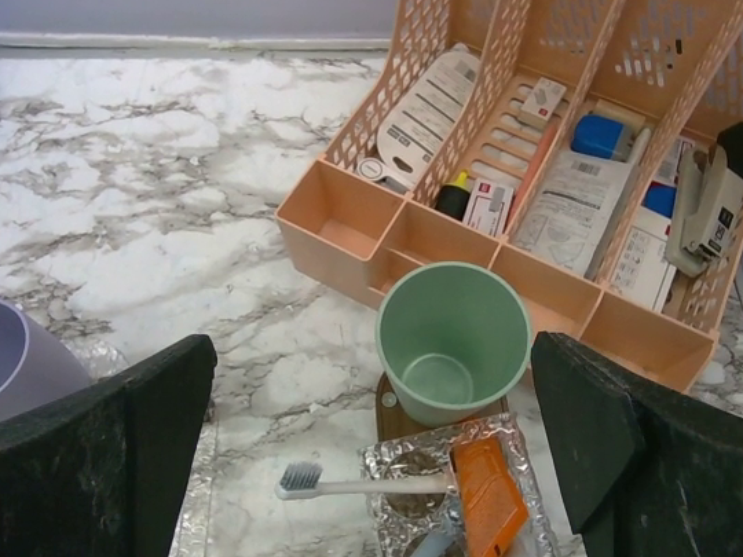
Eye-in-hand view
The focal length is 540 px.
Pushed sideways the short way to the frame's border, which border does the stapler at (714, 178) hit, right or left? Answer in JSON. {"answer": "right"}
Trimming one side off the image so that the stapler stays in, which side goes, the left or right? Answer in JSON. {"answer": "left"}
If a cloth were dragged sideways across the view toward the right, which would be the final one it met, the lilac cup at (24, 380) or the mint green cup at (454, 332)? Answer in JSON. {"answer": "the mint green cup"}
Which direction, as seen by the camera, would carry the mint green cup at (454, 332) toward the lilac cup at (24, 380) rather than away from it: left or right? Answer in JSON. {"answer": "left"}
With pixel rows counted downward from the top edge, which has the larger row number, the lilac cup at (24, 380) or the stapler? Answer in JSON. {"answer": "the lilac cup"}
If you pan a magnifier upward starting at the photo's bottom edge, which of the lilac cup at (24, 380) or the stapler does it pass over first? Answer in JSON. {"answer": "the lilac cup"}
